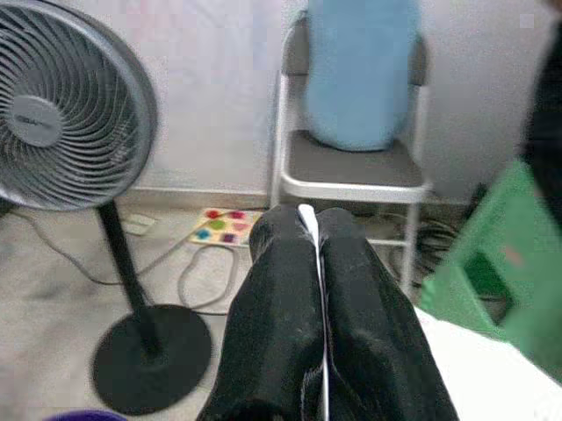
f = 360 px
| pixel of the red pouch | Not in view |
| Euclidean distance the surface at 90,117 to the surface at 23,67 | 8.2 centimeters |
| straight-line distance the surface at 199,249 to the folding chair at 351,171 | 58.0 centimeters |
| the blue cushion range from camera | 90.0 centimeters |
